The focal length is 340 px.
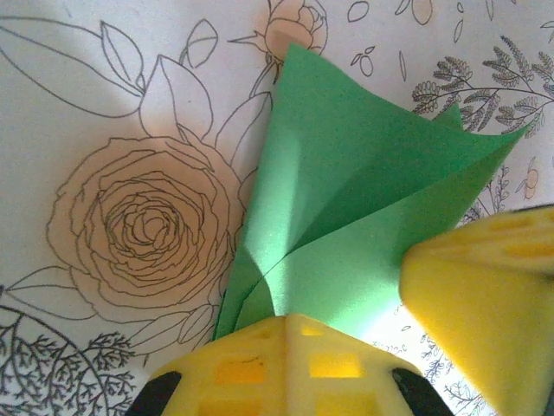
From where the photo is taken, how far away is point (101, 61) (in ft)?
0.206

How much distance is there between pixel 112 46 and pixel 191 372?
0.064 metres

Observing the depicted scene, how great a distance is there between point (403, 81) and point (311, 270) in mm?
63

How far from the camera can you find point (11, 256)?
6.1 cm

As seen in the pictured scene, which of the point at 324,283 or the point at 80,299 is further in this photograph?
the point at 324,283

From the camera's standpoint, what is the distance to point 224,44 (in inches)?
2.90

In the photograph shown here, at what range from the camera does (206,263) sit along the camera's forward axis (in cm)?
8.0

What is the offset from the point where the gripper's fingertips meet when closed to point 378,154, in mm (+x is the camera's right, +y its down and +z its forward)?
(27, -50, 4)

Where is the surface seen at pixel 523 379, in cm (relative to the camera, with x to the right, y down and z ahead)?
(4.6, 3.2, 6.3)

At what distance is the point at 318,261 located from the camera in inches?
3.64

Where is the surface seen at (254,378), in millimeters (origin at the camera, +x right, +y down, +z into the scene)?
(-5, 35, 70)

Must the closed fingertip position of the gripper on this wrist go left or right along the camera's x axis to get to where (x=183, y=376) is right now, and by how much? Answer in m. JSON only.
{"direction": "left", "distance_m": 0.020}

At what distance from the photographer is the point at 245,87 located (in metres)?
0.078

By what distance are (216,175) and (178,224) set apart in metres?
0.014

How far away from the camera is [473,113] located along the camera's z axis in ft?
0.399

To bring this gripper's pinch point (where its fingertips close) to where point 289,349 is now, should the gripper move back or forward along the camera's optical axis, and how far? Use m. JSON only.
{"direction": "back", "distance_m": 0.023}

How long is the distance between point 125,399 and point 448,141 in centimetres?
11.8

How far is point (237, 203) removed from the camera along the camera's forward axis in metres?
0.082

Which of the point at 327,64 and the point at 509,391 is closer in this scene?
the point at 509,391

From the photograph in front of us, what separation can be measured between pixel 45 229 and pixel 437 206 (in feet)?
0.335

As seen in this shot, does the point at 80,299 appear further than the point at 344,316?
No

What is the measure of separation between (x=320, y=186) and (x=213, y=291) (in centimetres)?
3.8

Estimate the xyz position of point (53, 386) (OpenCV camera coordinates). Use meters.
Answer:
(-0.046, 0.036, 0.068)

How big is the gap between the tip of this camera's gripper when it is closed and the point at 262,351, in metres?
0.023

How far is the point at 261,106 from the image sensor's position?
81 millimetres
